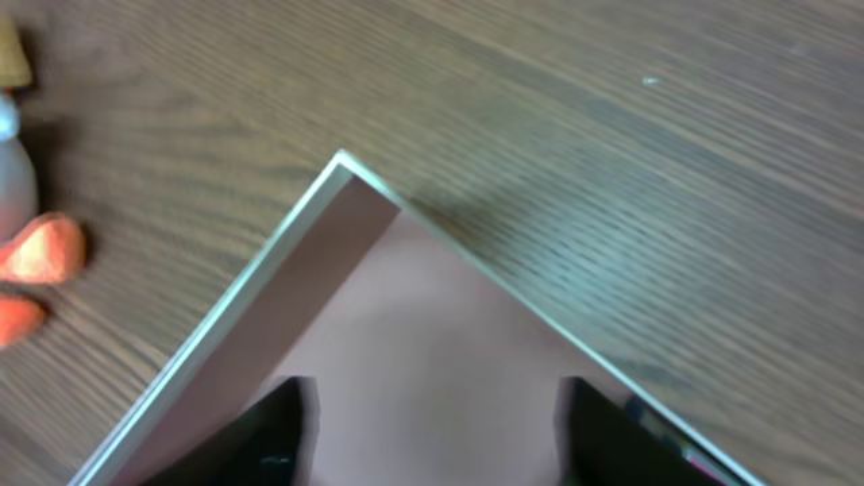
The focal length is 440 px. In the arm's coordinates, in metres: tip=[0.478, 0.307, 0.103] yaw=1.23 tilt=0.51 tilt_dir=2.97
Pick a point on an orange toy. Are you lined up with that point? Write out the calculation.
Orange toy: pixel (43, 251)
Going straight down, the gripper lands at: (451, 335)
Offset right in the image ≈ -0.188 m
Offset up in the image ≈ 0.036 m
Image right, in the arm's axes = (cos(yaw), sin(yaw)) = (cos(1.23), sin(1.23)) = (0.334, 0.942)
Image up, in the arm's axes = (-sin(yaw), cos(yaw)) = (-0.942, 0.334)
Move = offset right × image right + offset up × image up = -0.188 × (0.334, 0.942) + 0.036 × (-0.942, 0.334) = (-0.097, -0.165) m
New position = tip + move = (0.478, 0.307) + (-0.097, -0.165) = (0.381, 0.142) m
Length of the move = √((-0.097)² + (-0.165)²) = 0.191 m
Lined up (within 0.02 m)? 0.191 ≥ 0.02, so no
